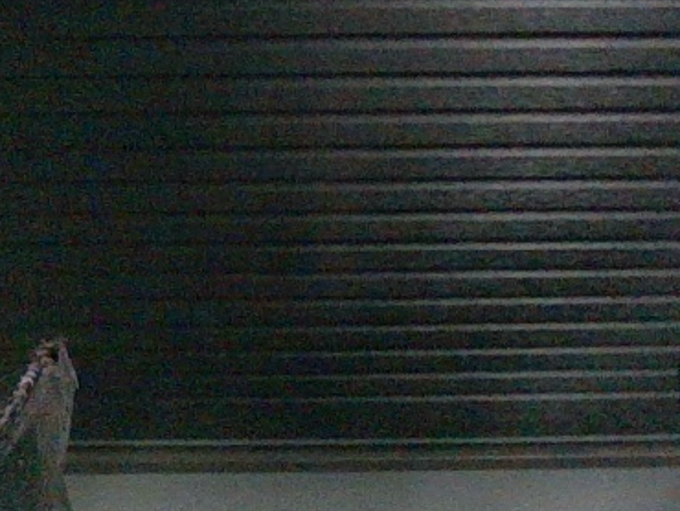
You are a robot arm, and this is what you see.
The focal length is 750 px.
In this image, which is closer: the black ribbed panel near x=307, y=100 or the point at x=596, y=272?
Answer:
black ribbed panel near x=307, y=100
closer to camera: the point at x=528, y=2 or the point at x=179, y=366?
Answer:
point at x=528, y=2
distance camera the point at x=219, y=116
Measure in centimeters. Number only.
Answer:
39.6
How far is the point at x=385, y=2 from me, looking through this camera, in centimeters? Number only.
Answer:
38.9
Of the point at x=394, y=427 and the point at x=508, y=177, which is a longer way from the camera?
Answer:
point at x=394, y=427
